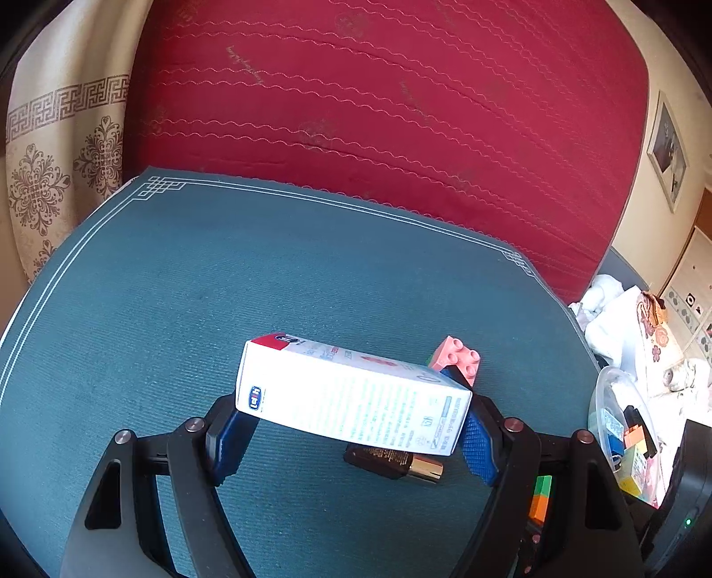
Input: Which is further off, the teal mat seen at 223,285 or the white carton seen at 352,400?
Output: the teal mat
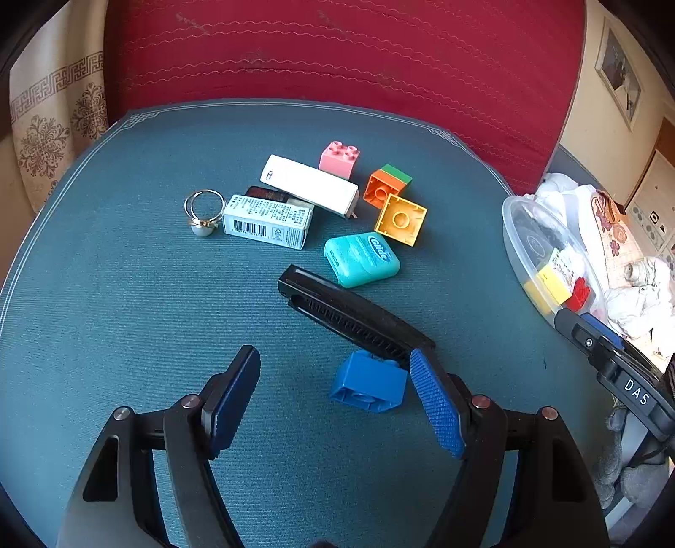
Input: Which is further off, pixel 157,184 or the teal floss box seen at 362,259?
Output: pixel 157,184
